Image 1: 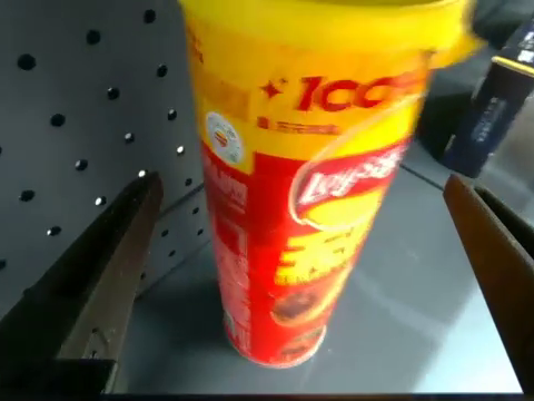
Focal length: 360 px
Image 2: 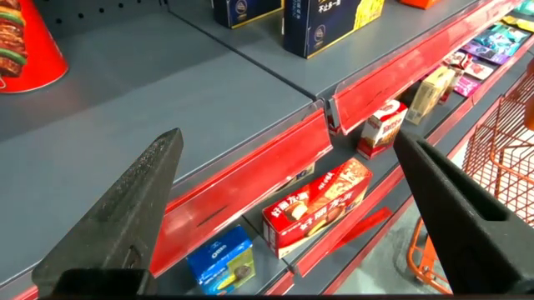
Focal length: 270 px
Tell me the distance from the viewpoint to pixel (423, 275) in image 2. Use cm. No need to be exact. 89 centimetres
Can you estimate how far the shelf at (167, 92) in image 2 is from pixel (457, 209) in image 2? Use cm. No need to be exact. 23 centimetres
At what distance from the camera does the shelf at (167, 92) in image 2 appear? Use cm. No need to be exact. 24 centimetres
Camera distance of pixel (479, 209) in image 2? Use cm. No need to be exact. 8 centimetres
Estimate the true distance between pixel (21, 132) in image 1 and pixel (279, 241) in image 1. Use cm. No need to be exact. 10 centimetres
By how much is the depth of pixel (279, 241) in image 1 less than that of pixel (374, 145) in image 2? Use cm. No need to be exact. 58 centimetres
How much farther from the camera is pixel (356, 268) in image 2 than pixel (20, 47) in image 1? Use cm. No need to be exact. 88 centimetres
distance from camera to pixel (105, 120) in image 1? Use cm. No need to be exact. 16 centimetres
